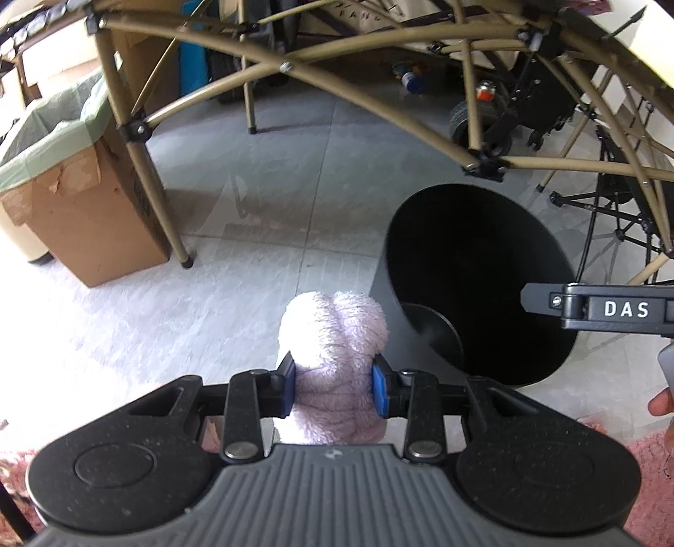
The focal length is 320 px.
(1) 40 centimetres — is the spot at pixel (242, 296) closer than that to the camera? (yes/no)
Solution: no
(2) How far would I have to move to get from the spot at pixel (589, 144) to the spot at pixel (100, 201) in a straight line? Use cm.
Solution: 173.0
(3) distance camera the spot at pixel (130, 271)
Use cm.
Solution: 52.4
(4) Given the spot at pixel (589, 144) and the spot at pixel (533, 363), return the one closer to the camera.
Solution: spot at pixel (533, 363)
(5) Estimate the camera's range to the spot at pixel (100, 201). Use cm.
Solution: 36.4
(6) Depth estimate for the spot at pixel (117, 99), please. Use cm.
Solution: 24.1
